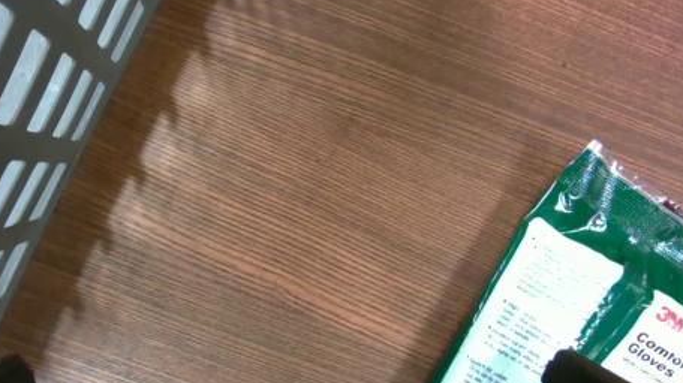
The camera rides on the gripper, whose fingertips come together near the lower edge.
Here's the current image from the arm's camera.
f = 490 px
### How far the fingers are from the packet?
22.3 cm

